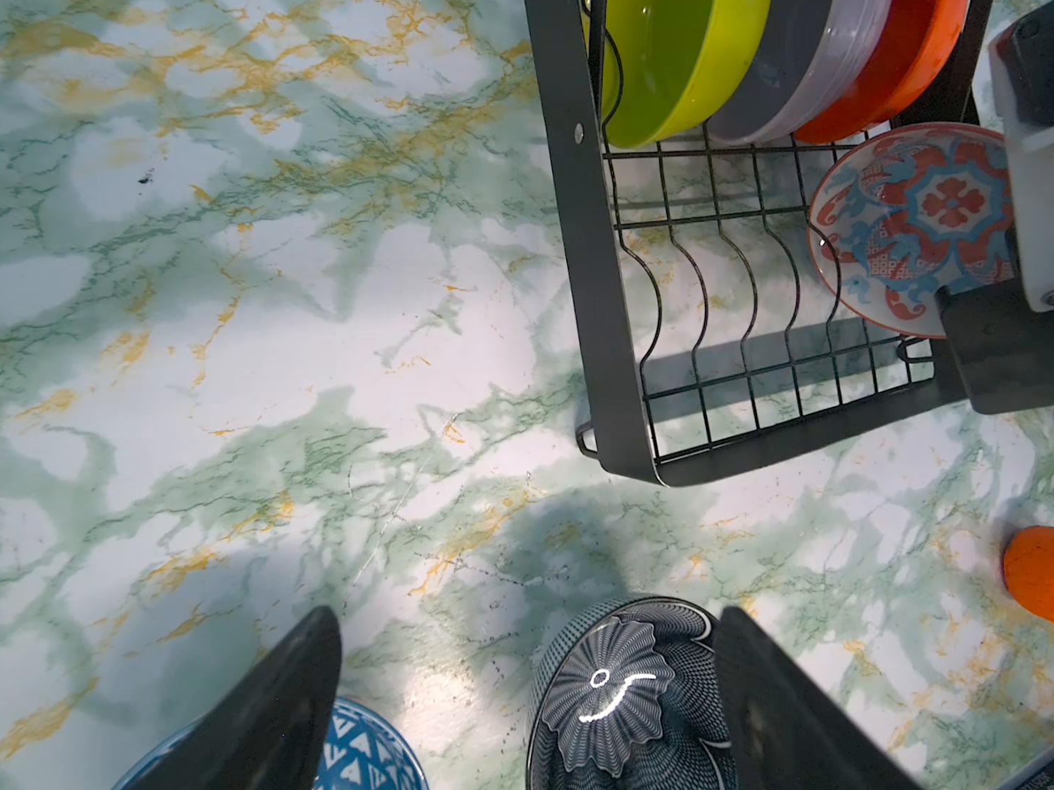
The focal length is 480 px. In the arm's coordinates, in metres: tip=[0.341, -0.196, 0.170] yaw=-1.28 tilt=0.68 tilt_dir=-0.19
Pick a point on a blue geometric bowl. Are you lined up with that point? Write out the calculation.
Blue geometric bowl: at (369, 781)
Going straight down, the gripper lands at: (408, 508)
Gap right in the picture ≈ -0.020 m
Gap up in the picture ≈ -0.084 m
Picture right, in the arm's axes = (cos(yaw), sin(yaw)) = (cos(-1.28), sin(-1.28)) = (0.287, -0.958)
Picture up, in the arm's axes = (-sin(yaw), cos(yaw)) = (0.958, 0.287)
Move = gap right × picture right + gap up × picture up = -0.020 × (0.287, -0.958) + (-0.084) × (0.958, 0.287) = (-0.086, -0.005) m
New position = tip + move = (0.341, -0.196) + (-0.086, -0.005) = (0.255, -0.201) m
Length of the move = √((-0.086)² + (-0.005)²) = 0.086 m
Lined up (within 0.02 m)? 0.086 ≥ 0.02, so no
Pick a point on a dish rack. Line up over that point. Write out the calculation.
Dish rack: at (735, 370)
Going straight down, the gripper lands at: (408, 508)
Gap right in the picture ≈ 0.208 m
Gap up in the picture ≈ 0.071 m
Picture right, in the arm's axes = (cos(yaw), sin(yaw)) = (cos(-1.28), sin(-1.28)) = (0.287, -0.958)
Picture up, in the arm's axes = (-sin(yaw), cos(yaw)) = (0.958, 0.287)
Move = gap right × picture right + gap up × picture up = 0.208 × (0.287, -0.958) + 0.071 × (0.958, 0.287) = (0.128, -0.179) m
New position = tip + move = (0.341, -0.196) + (0.128, -0.179) = (0.469, -0.375) m
Length of the move = √(0.128² + (-0.179)²) = 0.220 m
Already lined up (within 0.02 m)? 0.220 ≥ 0.02, so no
